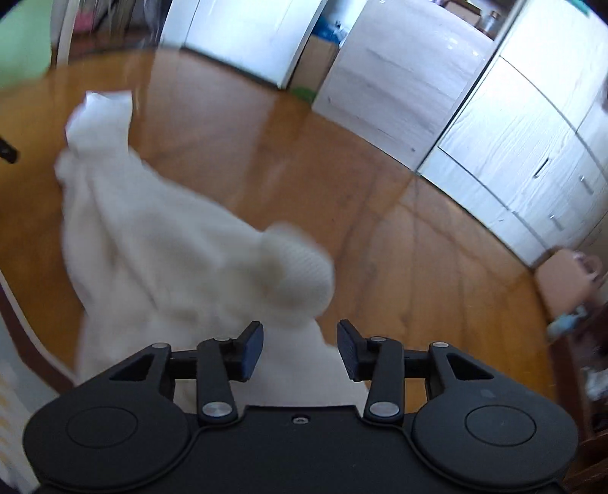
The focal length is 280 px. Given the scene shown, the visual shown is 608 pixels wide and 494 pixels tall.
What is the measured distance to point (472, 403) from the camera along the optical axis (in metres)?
0.052

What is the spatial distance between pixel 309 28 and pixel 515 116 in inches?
32.57

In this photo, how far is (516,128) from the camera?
26.49 inches

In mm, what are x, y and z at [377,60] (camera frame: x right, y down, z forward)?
(279, -691, 771)

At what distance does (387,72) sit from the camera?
30.72 inches

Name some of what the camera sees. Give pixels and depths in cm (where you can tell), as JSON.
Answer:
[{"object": "wooden table", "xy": [399, 266], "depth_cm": 42.0}, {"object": "white garment", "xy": [160, 243]}]

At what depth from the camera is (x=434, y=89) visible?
741 millimetres

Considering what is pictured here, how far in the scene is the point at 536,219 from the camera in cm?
77.3

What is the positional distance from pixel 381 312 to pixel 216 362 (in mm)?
290

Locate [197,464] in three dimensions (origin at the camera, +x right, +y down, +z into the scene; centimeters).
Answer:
(-1.8, 3.7, 4.0)

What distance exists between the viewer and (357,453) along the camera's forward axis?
44 millimetres

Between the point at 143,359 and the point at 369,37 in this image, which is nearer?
the point at 143,359

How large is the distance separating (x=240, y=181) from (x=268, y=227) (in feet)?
0.348

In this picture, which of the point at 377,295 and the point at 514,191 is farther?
the point at 514,191

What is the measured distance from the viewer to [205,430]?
0.049 metres

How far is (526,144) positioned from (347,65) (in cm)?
69.9

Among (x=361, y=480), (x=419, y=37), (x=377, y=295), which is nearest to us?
(x=361, y=480)

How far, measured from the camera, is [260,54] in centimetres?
95.9
